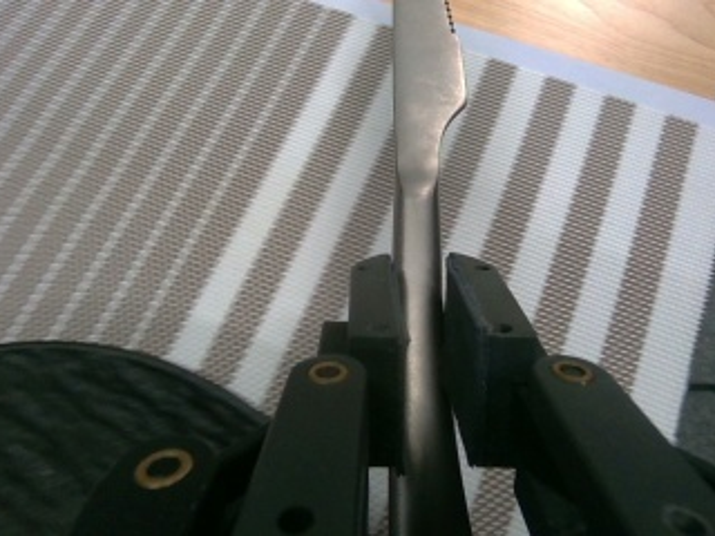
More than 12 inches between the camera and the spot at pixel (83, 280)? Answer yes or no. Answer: No
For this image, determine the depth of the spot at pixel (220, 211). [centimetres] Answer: 16.8 centimetres
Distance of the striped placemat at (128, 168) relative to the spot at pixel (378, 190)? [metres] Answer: 0.090 metres
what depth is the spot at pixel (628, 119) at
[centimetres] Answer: 17.1 centimetres
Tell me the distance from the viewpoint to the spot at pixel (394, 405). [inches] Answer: 2.9 inches
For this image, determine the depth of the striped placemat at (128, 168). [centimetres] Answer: 17.5 centimetres
